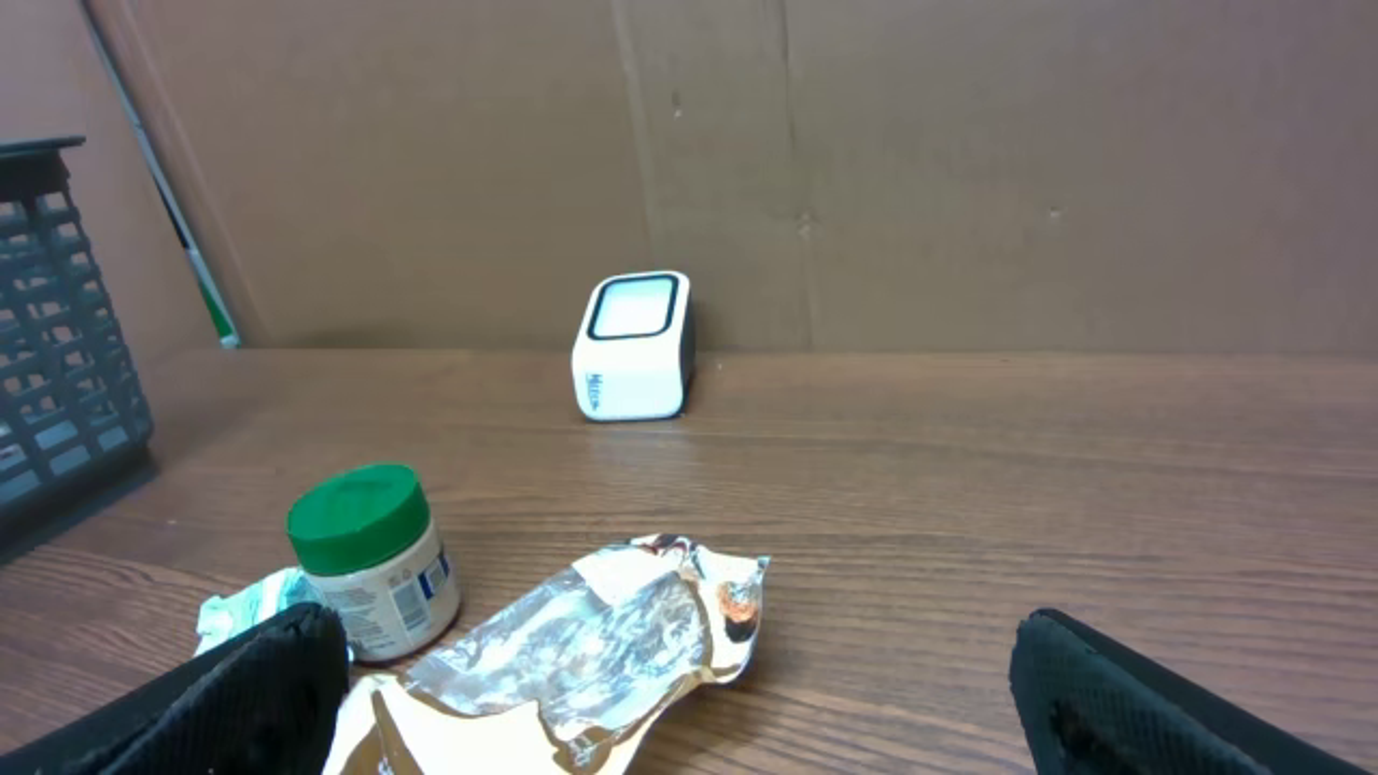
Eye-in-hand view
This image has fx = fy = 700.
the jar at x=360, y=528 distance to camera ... 0.328 m
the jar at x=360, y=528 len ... 0.099 m
